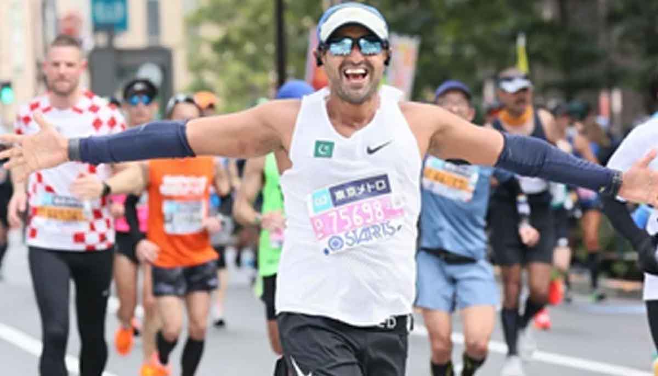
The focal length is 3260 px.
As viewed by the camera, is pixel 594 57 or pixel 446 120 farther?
pixel 594 57

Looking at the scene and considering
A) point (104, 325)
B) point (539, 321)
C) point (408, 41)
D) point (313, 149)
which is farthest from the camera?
point (408, 41)

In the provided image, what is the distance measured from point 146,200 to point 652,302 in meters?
12.1

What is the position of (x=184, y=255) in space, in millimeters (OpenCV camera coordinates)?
(-906, 425, 20406)

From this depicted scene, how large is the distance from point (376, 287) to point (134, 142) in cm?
105

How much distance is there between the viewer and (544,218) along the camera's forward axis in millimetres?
23953

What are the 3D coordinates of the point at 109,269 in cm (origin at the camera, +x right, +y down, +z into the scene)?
(-118, 44, 1745)

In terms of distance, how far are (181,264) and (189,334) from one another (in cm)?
64

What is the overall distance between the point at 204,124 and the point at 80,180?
4194mm

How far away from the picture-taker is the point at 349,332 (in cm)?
1190

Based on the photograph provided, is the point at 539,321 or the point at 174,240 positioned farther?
the point at 539,321

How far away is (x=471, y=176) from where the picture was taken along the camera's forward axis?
19531 mm

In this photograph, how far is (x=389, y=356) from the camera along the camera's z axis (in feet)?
39.5

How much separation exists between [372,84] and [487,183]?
26.6ft

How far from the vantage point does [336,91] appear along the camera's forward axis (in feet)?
38.5

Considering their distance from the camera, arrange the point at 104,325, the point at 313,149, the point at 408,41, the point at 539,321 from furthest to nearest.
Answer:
the point at 408,41
the point at 539,321
the point at 104,325
the point at 313,149

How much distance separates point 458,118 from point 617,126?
53.4 meters

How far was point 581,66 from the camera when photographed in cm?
5953

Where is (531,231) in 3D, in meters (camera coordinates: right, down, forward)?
(1.39, 0.30, 22.47)

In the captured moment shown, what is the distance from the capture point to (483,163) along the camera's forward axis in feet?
40.6

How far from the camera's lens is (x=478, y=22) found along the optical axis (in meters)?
61.2

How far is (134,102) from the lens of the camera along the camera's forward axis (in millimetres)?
23781
